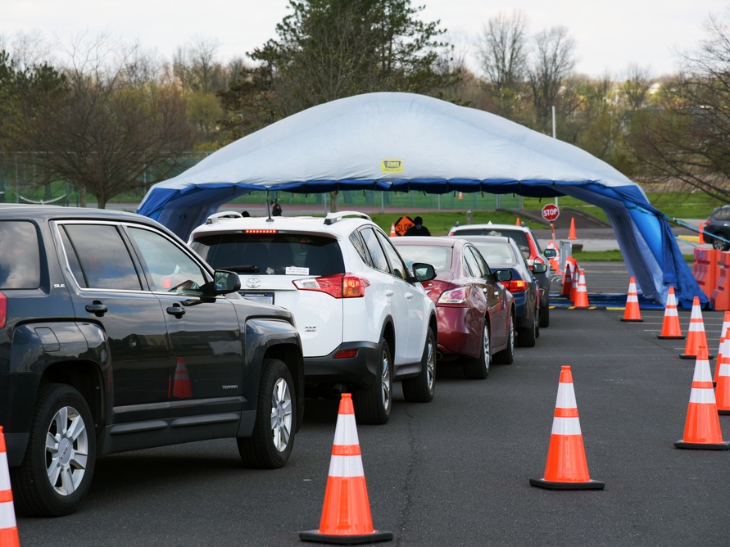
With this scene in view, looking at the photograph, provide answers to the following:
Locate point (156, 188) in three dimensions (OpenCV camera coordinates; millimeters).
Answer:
(-4307, -1755, 24222)

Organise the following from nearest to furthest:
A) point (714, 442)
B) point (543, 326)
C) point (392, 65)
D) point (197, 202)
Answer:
point (714, 442)
point (543, 326)
point (197, 202)
point (392, 65)

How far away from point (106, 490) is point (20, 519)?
3.47 feet

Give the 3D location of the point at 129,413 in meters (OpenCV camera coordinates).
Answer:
(-1.36, 0.81, 6.74)

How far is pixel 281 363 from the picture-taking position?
8.28 metres

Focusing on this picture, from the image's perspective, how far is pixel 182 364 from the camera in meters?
7.20

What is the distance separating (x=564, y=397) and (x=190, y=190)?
17.8 metres

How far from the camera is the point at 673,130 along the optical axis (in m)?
33.9

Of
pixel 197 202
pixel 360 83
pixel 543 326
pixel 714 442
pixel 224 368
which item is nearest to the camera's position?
pixel 224 368

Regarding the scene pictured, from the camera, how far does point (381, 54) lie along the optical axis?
55.5 meters

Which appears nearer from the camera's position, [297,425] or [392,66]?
[297,425]

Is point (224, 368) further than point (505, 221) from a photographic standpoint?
No

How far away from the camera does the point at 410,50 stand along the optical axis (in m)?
57.1

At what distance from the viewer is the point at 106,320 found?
6566 mm

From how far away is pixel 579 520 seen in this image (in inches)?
256

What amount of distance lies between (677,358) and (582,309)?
31.9 feet

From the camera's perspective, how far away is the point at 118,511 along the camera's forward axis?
6.63m

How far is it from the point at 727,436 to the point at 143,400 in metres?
5.18

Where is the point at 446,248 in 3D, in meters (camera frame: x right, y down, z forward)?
(0.97, -0.30, 14.03)

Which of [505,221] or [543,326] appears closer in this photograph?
[543,326]

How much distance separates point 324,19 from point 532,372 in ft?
126

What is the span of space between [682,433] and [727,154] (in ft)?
78.9

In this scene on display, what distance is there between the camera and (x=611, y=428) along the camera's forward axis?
1000cm
